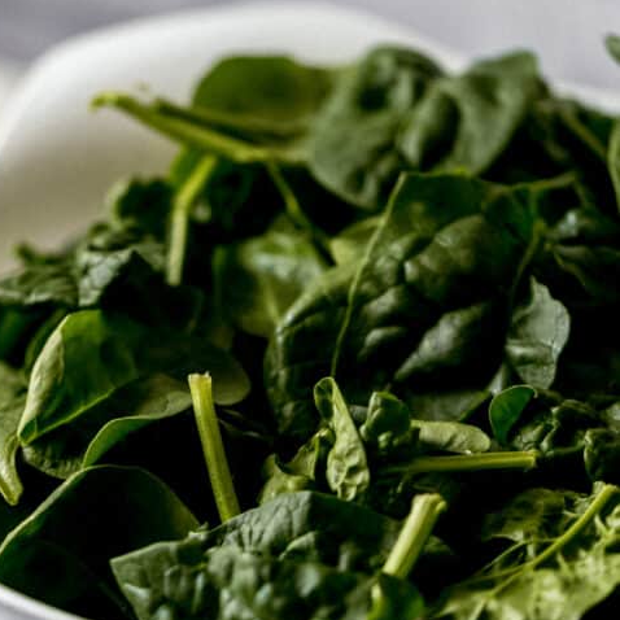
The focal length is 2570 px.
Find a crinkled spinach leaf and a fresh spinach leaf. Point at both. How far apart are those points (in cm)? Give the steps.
Crinkled spinach leaf: at (87, 537), depth ≈ 63.9 cm
Fresh spinach leaf: at (280, 581), depth ≈ 58.5 cm
Offset in the image plane ≈ 4.7 cm
Depth offset = 63.9 - 58.5 = 5.4 cm
Straight-line distance = sqrt(offset in the image plane^2 + depth offset^2) = sqrt(4.7^2 + 5.4^2) = 7.2 cm
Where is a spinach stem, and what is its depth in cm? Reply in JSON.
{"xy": [184, 130], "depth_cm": 75.6}
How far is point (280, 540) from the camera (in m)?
0.60
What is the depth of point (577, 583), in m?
0.59
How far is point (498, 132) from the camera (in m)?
0.72
